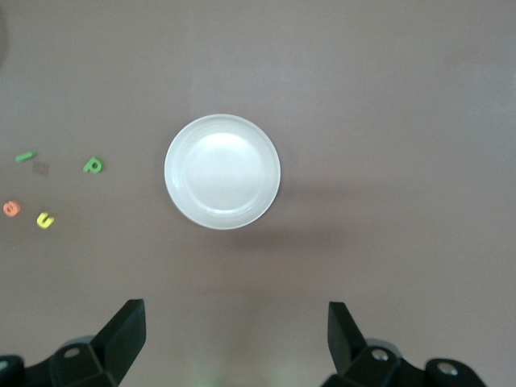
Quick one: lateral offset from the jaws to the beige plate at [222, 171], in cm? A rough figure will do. left: 5
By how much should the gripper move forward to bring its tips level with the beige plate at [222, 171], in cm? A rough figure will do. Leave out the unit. 40
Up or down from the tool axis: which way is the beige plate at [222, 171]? up
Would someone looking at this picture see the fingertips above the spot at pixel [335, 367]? yes
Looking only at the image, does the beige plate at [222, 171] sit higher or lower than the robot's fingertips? higher
